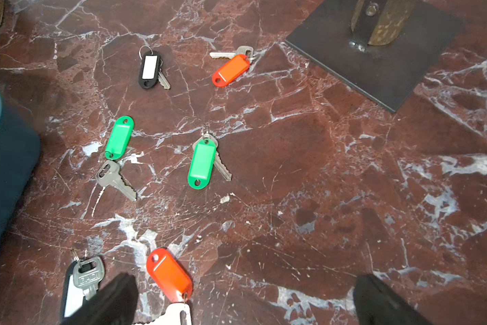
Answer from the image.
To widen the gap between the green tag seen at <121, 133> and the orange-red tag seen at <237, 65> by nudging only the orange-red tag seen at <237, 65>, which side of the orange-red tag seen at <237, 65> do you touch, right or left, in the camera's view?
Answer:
left
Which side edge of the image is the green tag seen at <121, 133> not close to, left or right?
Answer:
right
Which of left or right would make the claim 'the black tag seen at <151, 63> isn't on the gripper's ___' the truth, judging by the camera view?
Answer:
right
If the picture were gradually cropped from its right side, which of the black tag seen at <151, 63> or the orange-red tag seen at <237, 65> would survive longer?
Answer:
the black tag
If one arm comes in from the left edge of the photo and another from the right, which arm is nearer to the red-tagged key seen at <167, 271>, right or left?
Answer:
left
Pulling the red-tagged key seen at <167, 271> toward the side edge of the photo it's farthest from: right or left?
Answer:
right
